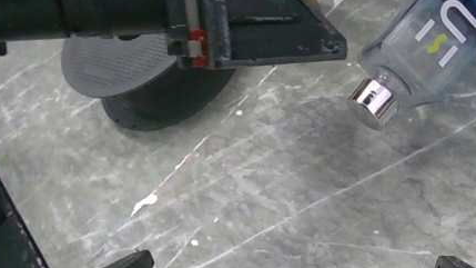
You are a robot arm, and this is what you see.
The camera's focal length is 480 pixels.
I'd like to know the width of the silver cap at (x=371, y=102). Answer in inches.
1.3 inches.
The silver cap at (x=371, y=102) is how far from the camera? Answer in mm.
342 millimeters.
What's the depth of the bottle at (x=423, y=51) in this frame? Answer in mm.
333 millimeters.
